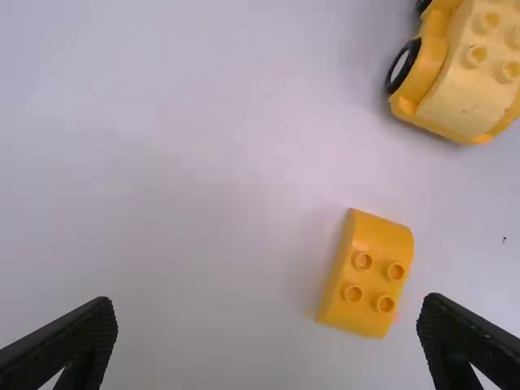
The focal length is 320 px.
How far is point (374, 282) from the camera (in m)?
0.151
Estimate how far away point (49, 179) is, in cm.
16.6
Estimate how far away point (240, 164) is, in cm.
17.0
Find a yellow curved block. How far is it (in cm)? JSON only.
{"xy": [370, 267], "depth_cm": 14.9}
